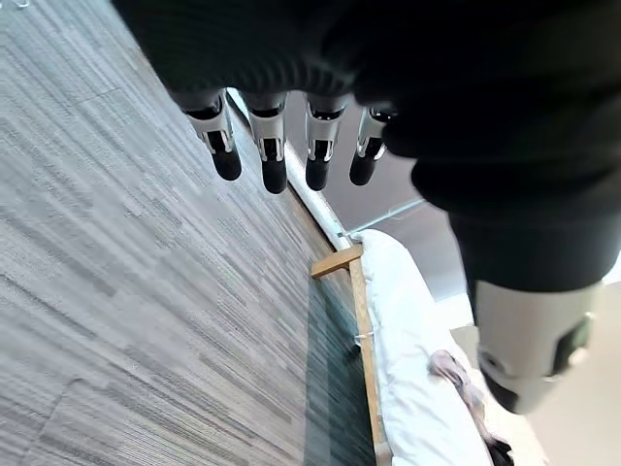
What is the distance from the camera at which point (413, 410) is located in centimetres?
93.7

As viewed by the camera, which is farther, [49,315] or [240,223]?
[240,223]

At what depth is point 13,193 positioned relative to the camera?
58.2cm

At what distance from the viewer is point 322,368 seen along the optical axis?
133.2 cm

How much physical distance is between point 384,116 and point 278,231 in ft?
4.531

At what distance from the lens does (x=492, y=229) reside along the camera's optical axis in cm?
8.1

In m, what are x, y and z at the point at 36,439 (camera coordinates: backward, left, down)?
(-0.477, 0.447, 0.300)

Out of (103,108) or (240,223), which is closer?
(103,108)

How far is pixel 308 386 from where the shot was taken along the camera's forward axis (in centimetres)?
118.0

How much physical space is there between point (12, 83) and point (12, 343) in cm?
56.9

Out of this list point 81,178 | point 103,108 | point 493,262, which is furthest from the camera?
point 103,108

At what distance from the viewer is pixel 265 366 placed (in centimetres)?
101.6

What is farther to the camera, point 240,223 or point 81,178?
point 240,223

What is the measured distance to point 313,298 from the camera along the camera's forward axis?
152.6 centimetres

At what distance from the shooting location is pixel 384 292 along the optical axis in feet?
4.254

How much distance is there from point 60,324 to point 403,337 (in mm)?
989

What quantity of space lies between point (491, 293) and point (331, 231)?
194.9cm

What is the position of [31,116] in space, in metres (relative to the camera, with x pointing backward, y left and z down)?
(-0.667, 0.631, -0.295)

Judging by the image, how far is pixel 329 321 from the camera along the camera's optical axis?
1582 mm

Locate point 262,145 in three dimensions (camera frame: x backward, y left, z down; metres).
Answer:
(-0.158, 0.028, -0.055)

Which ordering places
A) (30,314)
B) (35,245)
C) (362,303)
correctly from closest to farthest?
(30,314), (35,245), (362,303)

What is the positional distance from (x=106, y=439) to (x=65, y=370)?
0.483ft

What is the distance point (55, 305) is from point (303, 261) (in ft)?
3.632
